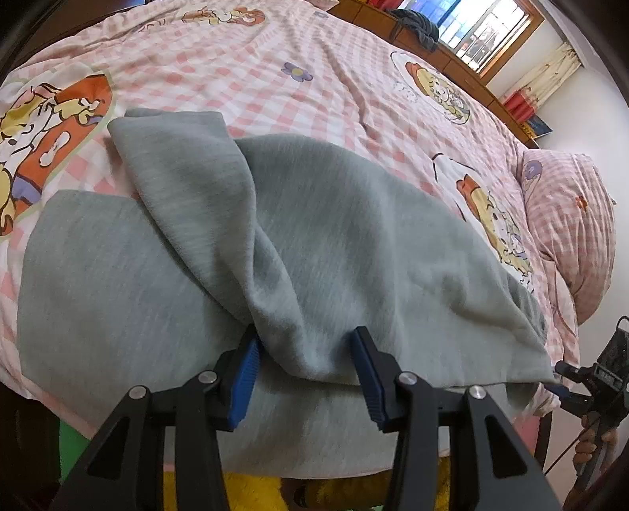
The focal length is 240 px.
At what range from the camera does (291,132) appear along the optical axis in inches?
8.37

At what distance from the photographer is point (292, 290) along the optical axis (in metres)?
0.117

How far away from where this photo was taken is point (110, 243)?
0.323 ft

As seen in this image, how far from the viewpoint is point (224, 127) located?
0.150m

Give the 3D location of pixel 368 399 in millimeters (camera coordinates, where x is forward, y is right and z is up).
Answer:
(79, 21, -55)

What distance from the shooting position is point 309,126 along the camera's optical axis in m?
0.235

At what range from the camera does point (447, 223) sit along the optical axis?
7.45 inches

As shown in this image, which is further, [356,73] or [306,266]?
[356,73]

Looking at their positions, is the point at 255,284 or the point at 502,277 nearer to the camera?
the point at 255,284

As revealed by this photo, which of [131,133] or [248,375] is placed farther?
[131,133]

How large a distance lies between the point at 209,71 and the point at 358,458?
1.346ft

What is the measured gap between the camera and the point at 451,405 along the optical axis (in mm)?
62

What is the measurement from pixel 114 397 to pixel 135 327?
4.2 centimetres

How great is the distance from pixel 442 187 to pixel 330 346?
296 mm

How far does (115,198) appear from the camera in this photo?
0.106 m

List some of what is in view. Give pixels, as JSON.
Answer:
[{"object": "quilt", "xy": [276, 58]}]

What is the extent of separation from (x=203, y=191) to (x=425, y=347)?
176mm

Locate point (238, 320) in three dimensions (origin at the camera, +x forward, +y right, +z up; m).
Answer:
(0.117, -0.039, -0.033)
